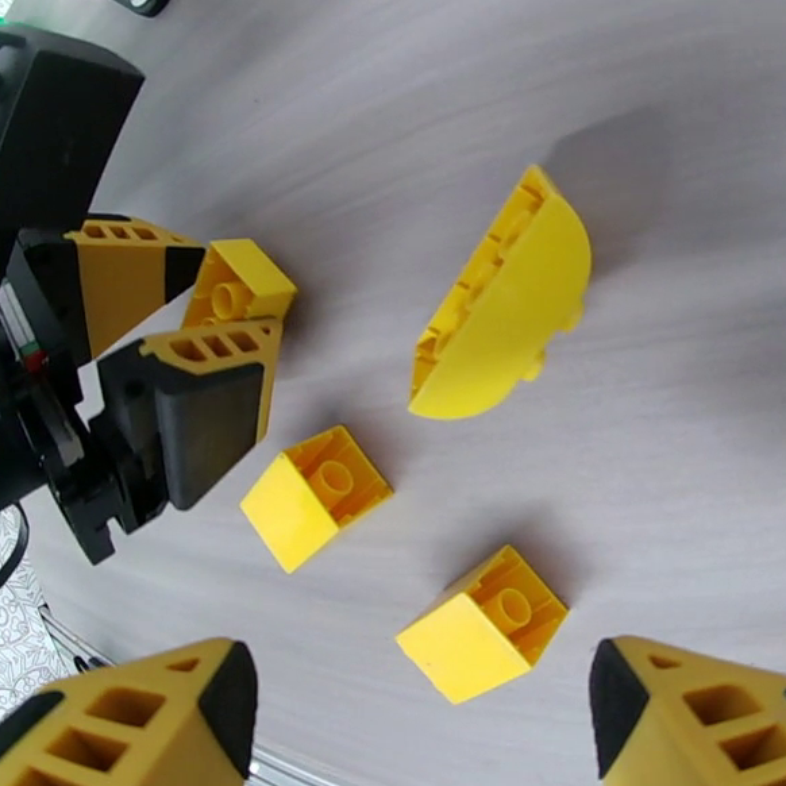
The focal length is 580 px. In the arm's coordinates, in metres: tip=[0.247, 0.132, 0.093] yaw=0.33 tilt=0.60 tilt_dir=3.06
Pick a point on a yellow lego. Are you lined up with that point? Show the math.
Yellow lego: at (482, 635)
Where the gripper would land if lowered vertically: (597, 497)
Offset right in the image ≈ -0.020 m
Offset up in the image ≈ -0.037 m
Image right, in the arm's axes = (cos(yaw), sin(yaw)) = (cos(0.33), sin(0.33)) = (0.946, 0.324)
Image up, in the arm's axes = (-sin(yaw), cos(yaw)) = (-0.324, 0.946)
Move = offset right × image right + offset up × image up = -0.020 × (0.946, 0.324) + (-0.037) × (-0.324, 0.946) = (-0.007, -0.041) m
Target = tip + move = (0.247, 0.132) + (-0.007, -0.041) = (0.240, 0.091) m
Length of the move = √((-0.007)² + (-0.041)²) = 0.042 m
Lined up (within 0.02 m)? 0.042 ≥ 0.02, so no
